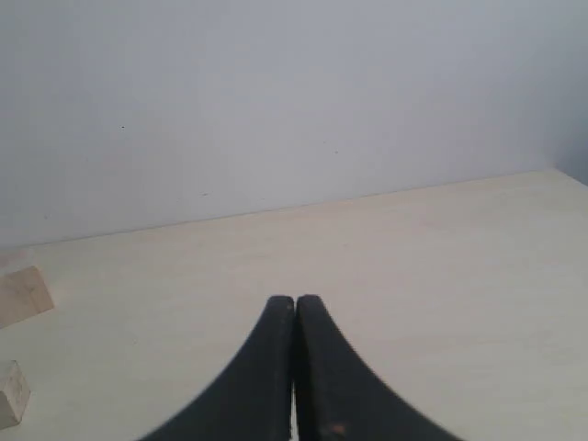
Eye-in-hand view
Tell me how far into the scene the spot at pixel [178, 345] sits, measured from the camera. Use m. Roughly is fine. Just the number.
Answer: 0.43
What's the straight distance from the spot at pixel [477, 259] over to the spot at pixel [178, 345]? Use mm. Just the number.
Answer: 317
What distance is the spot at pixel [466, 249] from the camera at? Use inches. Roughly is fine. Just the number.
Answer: 20
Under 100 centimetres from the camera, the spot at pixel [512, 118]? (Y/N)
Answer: Y.
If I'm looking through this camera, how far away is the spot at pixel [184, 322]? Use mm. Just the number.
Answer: 459
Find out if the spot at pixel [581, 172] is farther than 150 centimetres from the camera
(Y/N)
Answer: N.
